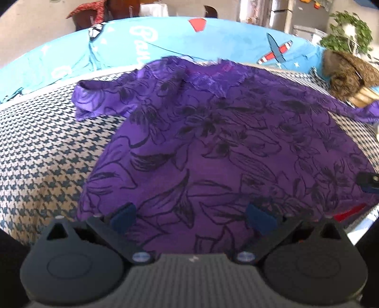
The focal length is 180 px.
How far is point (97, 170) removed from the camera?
16.8cm

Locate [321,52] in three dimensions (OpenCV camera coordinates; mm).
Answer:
(550, -473, 495)

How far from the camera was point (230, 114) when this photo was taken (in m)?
0.264

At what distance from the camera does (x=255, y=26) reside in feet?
1.508

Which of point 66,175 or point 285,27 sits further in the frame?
point 285,27

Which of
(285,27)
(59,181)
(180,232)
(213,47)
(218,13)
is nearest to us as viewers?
(180,232)

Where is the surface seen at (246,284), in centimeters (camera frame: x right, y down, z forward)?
(1.7, 4.0, 4.6)

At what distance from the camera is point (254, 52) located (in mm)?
505

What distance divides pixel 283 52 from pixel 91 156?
2.321 feet

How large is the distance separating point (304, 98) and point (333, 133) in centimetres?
11.8

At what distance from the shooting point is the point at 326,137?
0.860 feet

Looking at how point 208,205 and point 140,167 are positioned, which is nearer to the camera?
point 208,205

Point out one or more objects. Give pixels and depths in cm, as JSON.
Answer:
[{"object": "houndstooth cover", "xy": [47, 151], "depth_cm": 22.4}, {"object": "blue aeroplane-print sheet", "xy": [165, 45], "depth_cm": 44.9}]

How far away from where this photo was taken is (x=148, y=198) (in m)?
0.171

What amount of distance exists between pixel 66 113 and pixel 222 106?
1.066ft

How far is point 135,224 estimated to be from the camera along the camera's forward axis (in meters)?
0.153

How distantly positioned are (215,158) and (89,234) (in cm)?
15.7

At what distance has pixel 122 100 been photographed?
0.831ft
